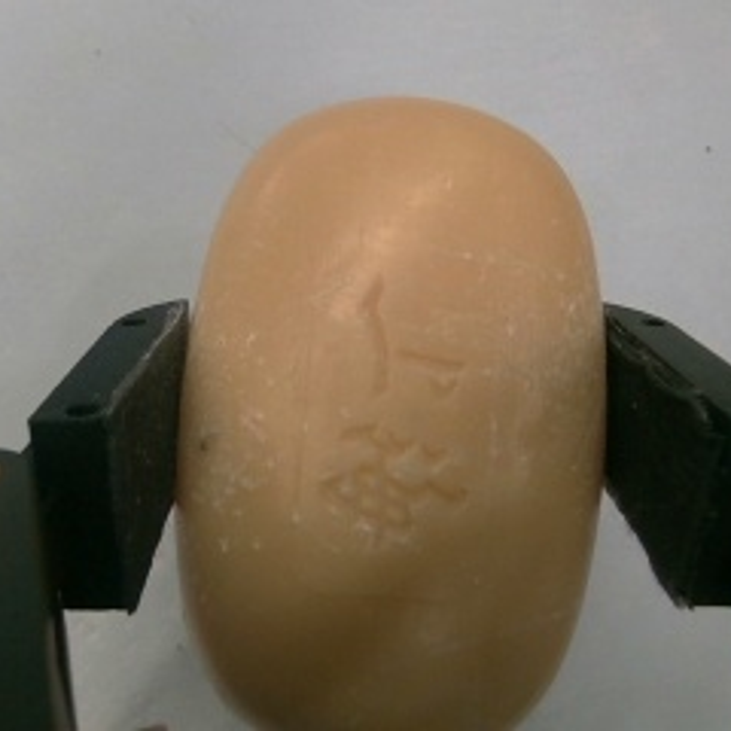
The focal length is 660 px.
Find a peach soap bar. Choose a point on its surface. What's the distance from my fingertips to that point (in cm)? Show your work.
Where the fingertips would meet: at (373, 337), depth ≈ 10.8 cm
Peach soap bar: at (391, 440), depth ≈ 7.5 cm
Ahead = object depth - fingertip depth = 7.5 - 10.8 = -3.3 cm
Right of the fingertips ≈ 0.1 cm
Down from the fingertips ≈ 1.3 cm
Total distance = √(ahead² + right² + down²) = √((-3.3)² + 0.1² + 1.3²) = 3.5 cm
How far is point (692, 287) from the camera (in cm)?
14.8
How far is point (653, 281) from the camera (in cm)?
14.9
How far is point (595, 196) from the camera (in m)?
0.152
